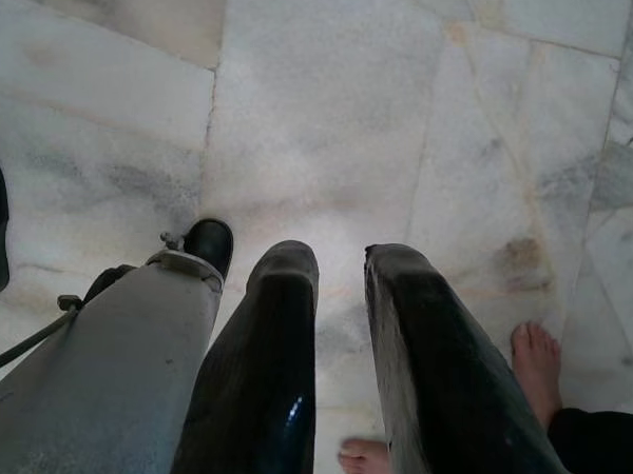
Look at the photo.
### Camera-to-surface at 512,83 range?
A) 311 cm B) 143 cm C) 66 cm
C

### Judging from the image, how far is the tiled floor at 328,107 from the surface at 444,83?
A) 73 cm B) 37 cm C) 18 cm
C

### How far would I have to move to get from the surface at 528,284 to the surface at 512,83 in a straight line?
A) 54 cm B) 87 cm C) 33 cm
C

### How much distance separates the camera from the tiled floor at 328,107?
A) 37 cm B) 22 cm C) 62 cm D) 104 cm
C

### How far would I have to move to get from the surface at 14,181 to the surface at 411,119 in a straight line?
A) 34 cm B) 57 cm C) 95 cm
B

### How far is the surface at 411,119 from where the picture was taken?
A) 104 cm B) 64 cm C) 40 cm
B

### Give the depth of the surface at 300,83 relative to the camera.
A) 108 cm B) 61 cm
B

